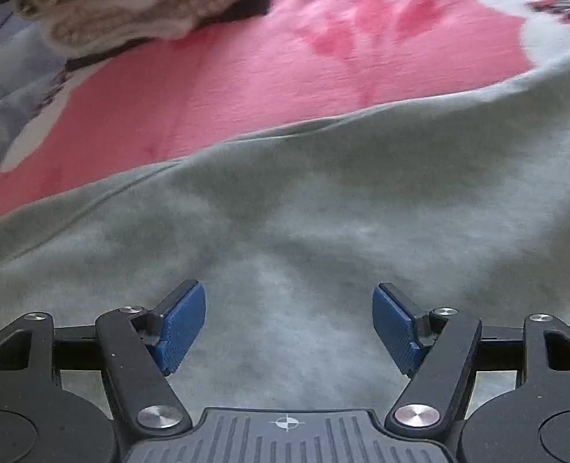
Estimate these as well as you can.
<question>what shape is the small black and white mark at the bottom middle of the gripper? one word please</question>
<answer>round</answer>
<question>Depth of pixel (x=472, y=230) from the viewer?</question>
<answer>Maybe 18.7 cm.</answer>
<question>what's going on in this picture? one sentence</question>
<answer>a dark gripper with two blue-tipped fingers is held over a plain grey piece of fabric lying on a pink and white patterned cloth, with some more folded fabric at the top left.</answer>
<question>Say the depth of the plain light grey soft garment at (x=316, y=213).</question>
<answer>It's about 21.7 cm away.</answer>
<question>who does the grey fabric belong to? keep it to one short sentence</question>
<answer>i can't tell who owns it from the photo.</answer>
